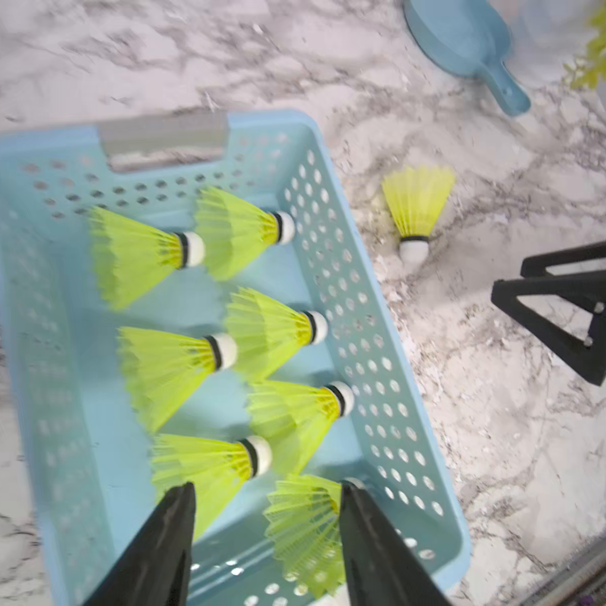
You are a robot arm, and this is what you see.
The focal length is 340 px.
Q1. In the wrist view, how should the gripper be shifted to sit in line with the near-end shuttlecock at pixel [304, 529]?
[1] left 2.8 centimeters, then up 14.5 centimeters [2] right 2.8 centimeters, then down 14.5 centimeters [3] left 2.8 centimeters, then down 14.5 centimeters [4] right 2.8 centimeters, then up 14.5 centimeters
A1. 2

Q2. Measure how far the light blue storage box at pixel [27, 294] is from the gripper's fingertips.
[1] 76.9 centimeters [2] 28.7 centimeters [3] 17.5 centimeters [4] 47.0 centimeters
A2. 3

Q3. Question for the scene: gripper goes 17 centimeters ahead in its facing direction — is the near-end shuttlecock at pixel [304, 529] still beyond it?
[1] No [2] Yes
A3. 1

